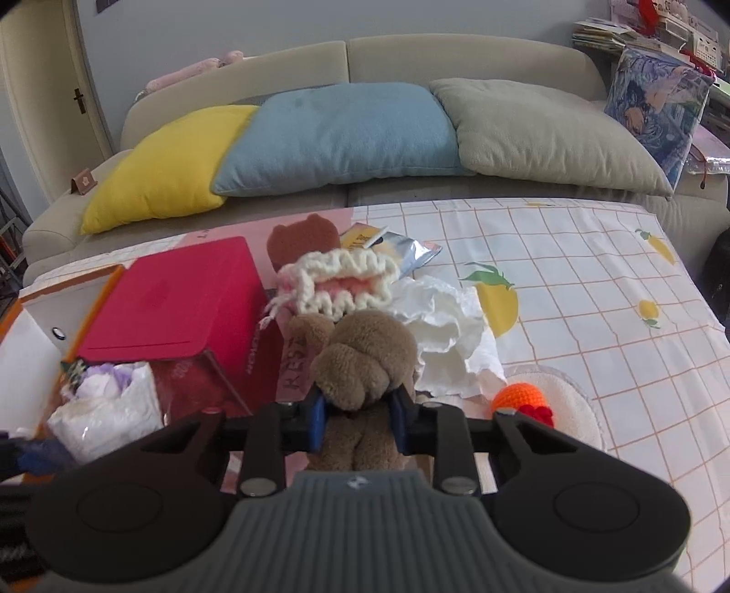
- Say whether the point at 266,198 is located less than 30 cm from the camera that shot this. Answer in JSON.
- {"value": false}
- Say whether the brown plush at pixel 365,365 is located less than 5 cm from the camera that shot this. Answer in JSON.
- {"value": false}
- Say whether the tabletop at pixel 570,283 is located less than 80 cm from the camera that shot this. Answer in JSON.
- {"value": true}
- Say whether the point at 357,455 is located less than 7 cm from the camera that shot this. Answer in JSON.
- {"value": false}
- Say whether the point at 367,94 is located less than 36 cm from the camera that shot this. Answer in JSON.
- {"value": false}
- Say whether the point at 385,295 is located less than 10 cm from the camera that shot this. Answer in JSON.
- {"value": false}
